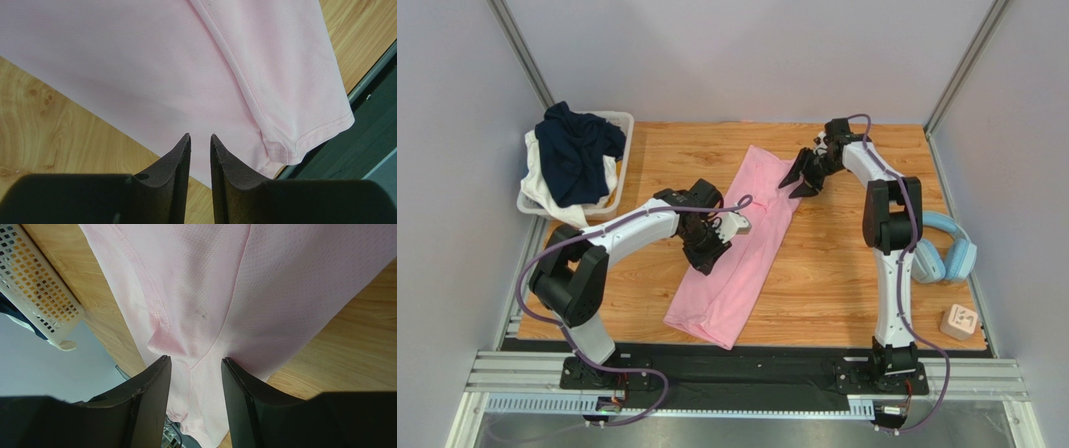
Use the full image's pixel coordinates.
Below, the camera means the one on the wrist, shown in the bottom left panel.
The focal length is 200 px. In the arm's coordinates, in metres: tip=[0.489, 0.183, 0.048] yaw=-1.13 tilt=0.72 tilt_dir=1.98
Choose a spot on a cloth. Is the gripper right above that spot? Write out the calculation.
Cloth: pixel (280, 279)
Going straight down, the gripper lands at: (211, 342)
Offset right in the image ≈ 0.034 m
Offset up in the image ≈ 0.070 m
Image right, in the arm's axes = (cos(yaw), sin(yaw)) = (cos(-1.13), sin(-1.13)) = (0.427, -0.904)
Image up, in the arm's axes = (-sin(yaw), cos(yaw)) = (0.904, 0.427)
Move = offset right × image right + offset up × image up = 0.034 × (0.427, -0.904) + 0.070 × (0.904, 0.427) = (0.078, -0.001) m
Goal = tip + move = (0.489, 0.183) + (0.078, -0.001) = (0.567, 0.182) m
Length of the move = √(0.078² + (-0.001)²) = 0.078 m
Lined up (within 0.02 m)? 0.078 ≥ 0.02, so no
